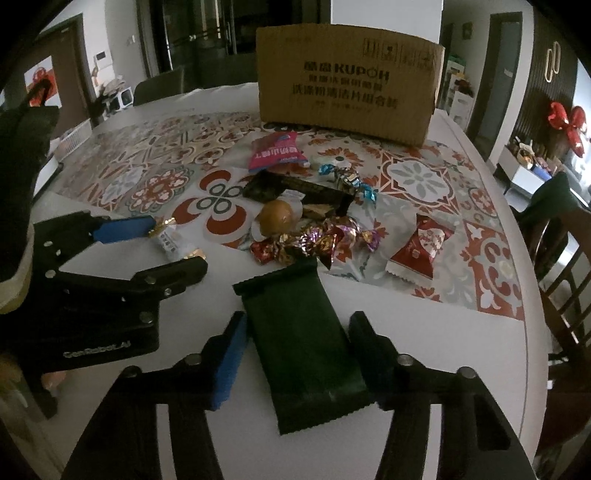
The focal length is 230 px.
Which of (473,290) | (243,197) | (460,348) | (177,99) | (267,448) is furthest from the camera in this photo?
(177,99)

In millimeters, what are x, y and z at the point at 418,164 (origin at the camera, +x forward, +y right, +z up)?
(233, 144, 108)

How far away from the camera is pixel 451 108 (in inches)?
85.01

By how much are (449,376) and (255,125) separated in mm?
360

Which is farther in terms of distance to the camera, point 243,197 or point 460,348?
point 243,197

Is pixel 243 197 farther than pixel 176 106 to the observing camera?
No

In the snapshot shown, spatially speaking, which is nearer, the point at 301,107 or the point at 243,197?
the point at 243,197

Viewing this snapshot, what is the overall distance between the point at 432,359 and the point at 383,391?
0.066 meters

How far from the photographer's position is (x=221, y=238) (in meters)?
0.166

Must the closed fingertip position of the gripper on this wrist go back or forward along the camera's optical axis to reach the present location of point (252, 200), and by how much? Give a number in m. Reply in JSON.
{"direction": "forward", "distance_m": 0.062}

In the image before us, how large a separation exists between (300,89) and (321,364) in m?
0.295

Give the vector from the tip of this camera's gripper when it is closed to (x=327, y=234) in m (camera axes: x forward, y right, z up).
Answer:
(0.013, 0.017, 0.049)

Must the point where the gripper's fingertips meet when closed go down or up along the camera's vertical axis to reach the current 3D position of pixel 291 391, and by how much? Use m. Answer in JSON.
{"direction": "down", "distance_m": 0.029}

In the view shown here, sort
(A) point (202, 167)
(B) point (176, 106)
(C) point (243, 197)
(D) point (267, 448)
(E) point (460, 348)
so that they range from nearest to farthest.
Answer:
(D) point (267, 448) < (E) point (460, 348) < (C) point (243, 197) < (A) point (202, 167) < (B) point (176, 106)

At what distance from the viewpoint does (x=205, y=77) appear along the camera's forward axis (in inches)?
48.18

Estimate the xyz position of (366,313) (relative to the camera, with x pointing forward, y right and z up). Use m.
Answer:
(0.129, 0.041, -0.035)

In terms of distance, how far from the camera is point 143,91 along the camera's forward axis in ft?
2.121

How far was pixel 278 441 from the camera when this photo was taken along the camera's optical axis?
3.43 inches

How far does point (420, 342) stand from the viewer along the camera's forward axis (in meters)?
0.116

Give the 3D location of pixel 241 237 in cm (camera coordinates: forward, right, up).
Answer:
(16.6, -4.3, 1.3)

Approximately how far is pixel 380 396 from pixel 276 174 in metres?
0.187

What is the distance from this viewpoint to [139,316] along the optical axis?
0.077 m

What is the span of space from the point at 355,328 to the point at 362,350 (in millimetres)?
14

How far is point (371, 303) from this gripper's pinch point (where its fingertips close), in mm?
44

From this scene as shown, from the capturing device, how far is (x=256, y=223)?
172mm

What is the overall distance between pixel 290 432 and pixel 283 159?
8.60 inches

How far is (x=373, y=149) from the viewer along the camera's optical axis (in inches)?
9.78
